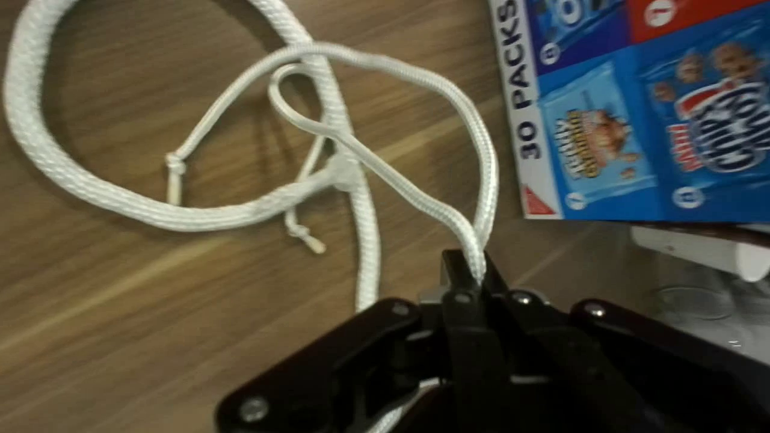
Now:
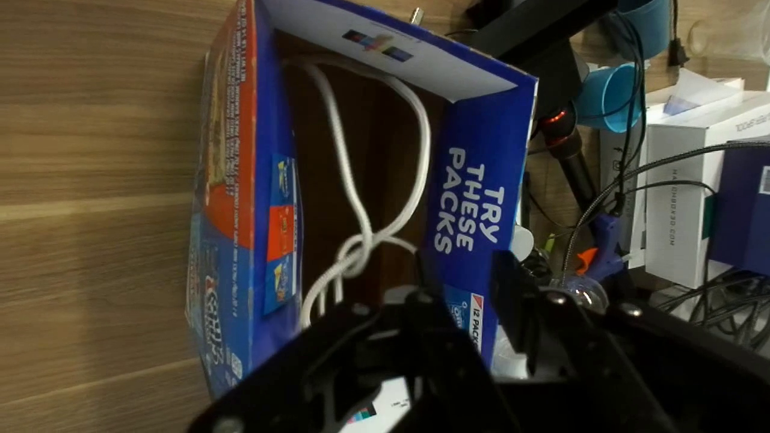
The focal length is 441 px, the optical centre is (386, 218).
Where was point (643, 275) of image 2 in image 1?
out of view
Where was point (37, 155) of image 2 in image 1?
[390, 90]
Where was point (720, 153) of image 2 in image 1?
out of view
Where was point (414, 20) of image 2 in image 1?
out of view
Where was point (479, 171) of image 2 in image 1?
out of view
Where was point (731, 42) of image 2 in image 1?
out of view
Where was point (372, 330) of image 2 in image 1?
on the gripper
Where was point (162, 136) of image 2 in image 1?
[469, 41]
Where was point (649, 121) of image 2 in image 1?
out of view
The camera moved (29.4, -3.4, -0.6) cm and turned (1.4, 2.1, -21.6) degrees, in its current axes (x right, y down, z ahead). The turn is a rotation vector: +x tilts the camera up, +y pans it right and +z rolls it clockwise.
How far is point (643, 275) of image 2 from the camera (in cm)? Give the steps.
Match in image 1: out of view, so can't triangulate
Depth by eye ≈ 66.8 cm
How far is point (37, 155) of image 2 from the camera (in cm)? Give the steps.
Match in image 1: (390, 90)
Lens distortion: small
Without the rotation = (390, 90) rotated by (-1.4, -2.1, 21.6) degrees = (419, 109)
Shift in x = 419 − 37 = 382 px
Pixels from centre = 419 − 386 = 33 px
Depth = (focal length × move right − pixels from centre × move ahead) ÷ shift = (441 × 29.4 − 33 × (-0.6)) ÷ 382 = (12965.4 − (-19.8)) ÷ 382 = 12985.2 ÷ 382 = 34.0 cm
